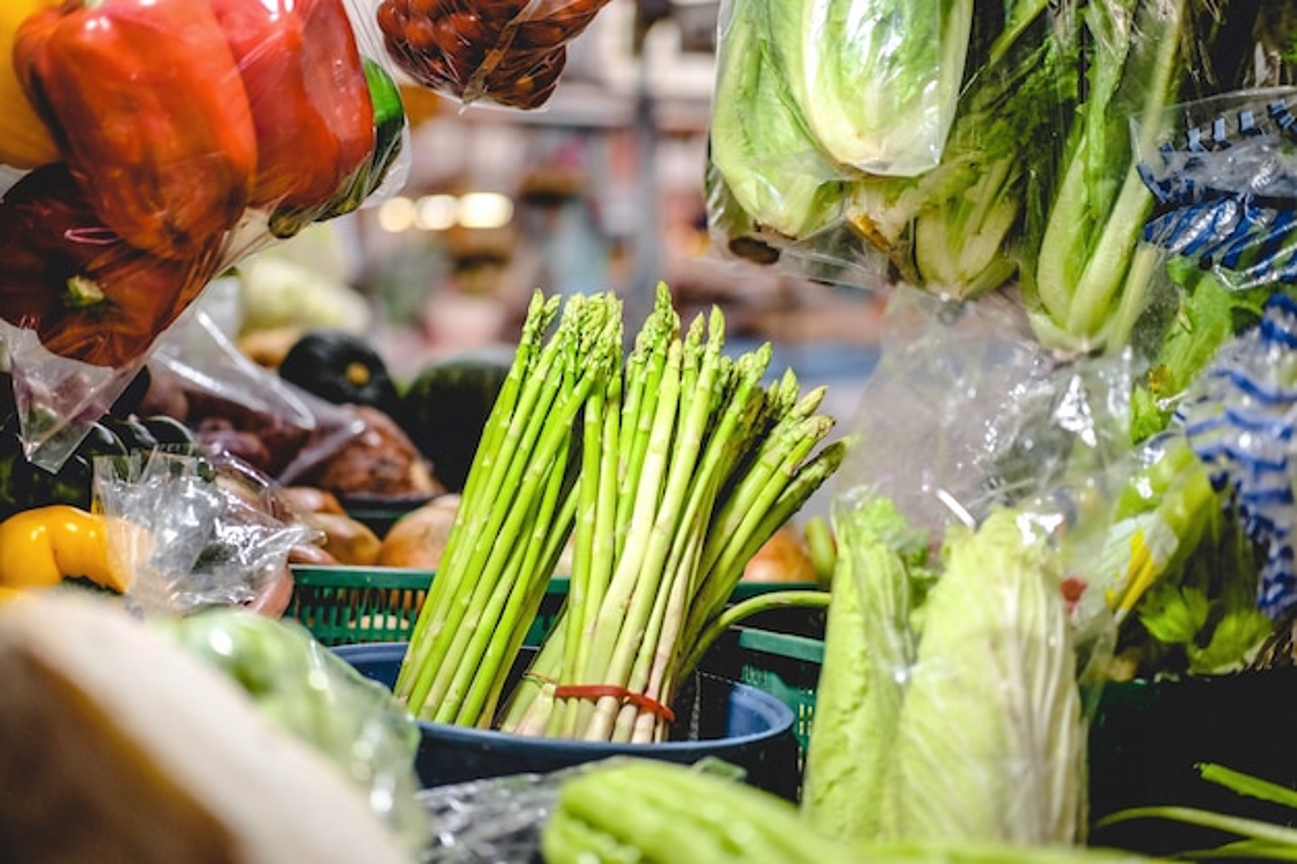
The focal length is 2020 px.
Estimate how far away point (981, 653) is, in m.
1.027
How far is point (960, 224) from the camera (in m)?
1.387
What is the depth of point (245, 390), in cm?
195.7
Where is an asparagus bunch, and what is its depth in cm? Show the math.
Location: (668, 523)
Endpoints: (577, 734), (746, 353)
Apparent size = sqrt((746 - 577)^2 + (734 - 353)^2) = 417 px
Physical size ≈ 26.4 cm
Depth = focal length * physical size / apparent size = 2020 * 26.4 / 417 = 127.9 cm
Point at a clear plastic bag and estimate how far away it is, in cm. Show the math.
Location: (966, 583)
Endpoints: (937, 836), (999, 305)
Apparent size = sqrt((999 - 937)^2 + (836 - 305)^2) = 535 px
Physical size ≈ 29.1 cm
Depth = focal length * physical size / apparent size = 2020 * 29.1 / 535 = 109.9 cm
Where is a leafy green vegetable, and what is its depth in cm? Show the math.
Location: (947, 686)
Endpoints: (885, 500), (960, 840)
Apparent size = sqrt((960 - 885)^2 + (840 - 500)^2) = 348 px
Physical size ≈ 18.0 cm
Depth = focal length * physical size / apparent size = 2020 * 18.0 / 348 = 104.5 cm
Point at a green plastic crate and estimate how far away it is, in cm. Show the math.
Location: (402, 599)
Endpoints: (295, 591), (817, 670)
Apparent size = sqrt((817 - 295)^2 + (670 - 591)^2) = 528 px
Physical size ≈ 38.4 cm
Depth = focal length * physical size / apparent size = 2020 * 38.4 / 528 = 146.9 cm
